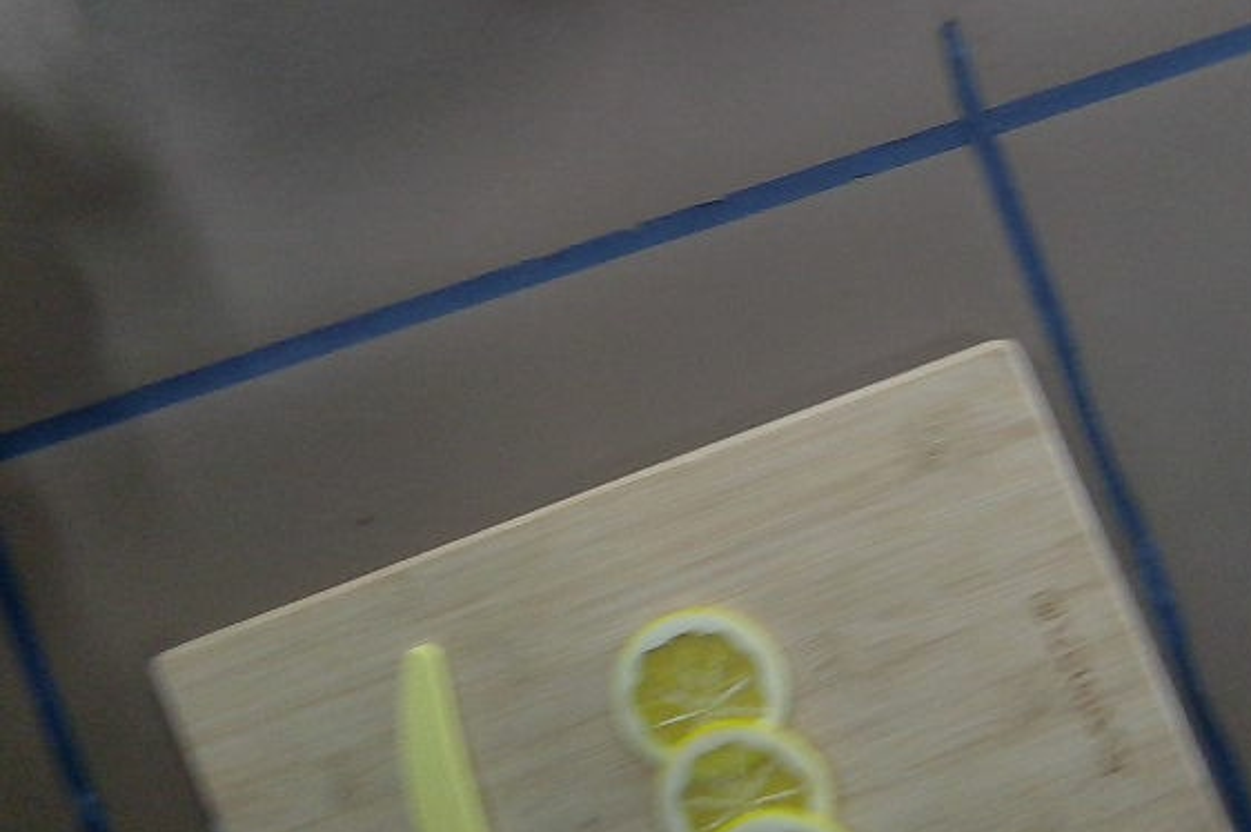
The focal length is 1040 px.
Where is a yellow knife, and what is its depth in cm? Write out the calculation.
Position in the image: (441, 806)
Edges: (404, 779), (471, 762)
Size in pixels = √((471 - 404)² + (779 - 762)²) = 69 px
True size ≈ 2.4 cm
Distance from the camera = focal length · true size / size in pixels = 1040 · 2.4 / 69 = 36.2 cm
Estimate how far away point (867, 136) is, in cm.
37.7
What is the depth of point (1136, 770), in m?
0.354
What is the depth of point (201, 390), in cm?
37.8
